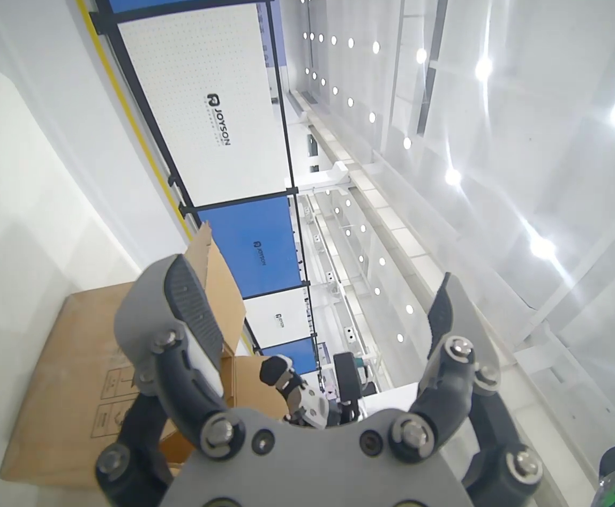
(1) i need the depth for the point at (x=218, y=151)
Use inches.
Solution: 89.8 inches
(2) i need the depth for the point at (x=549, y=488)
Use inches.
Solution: 136.6 inches
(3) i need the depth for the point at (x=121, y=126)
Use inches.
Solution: 69.6 inches
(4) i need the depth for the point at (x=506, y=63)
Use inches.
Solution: 141.5 inches
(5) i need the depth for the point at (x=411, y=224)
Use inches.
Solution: 252.4 inches
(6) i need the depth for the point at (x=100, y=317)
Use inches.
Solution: 13.1 inches
